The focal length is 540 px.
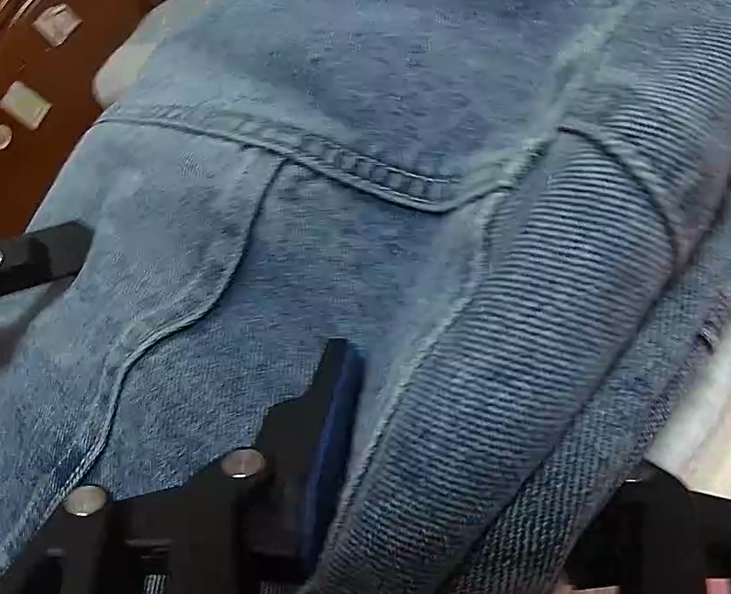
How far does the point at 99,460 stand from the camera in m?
0.13

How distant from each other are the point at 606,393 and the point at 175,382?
0.10 meters

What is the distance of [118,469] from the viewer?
124mm

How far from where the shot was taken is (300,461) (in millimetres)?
83

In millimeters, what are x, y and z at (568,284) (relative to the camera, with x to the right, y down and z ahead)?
(28, -1, 70)

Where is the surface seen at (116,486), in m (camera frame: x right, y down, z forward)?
(-0.065, 0.050, 0.122)

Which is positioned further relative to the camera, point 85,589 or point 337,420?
point 337,420

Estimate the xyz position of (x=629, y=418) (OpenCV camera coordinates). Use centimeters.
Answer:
(3.8, 1.9, 7.0)

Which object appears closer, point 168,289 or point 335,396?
point 335,396

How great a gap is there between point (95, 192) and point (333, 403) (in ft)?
0.43

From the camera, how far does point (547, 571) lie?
0.223 ft

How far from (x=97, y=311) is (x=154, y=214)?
0.03 m

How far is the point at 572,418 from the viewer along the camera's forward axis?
2.76 inches

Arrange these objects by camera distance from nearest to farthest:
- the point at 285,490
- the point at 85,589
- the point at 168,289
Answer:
1. the point at 85,589
2. the point at 285,490
3. the point at 168,289

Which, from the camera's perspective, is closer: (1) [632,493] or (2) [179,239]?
(1) [632,493]

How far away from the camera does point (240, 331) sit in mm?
127

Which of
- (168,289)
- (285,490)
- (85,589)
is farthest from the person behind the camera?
(168,289)

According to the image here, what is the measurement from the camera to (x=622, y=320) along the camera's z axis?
0.230 feet

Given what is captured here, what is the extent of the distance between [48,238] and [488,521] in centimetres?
16.0

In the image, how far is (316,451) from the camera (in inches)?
3.33

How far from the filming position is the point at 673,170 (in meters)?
0.07

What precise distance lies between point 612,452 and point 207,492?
0.197ft
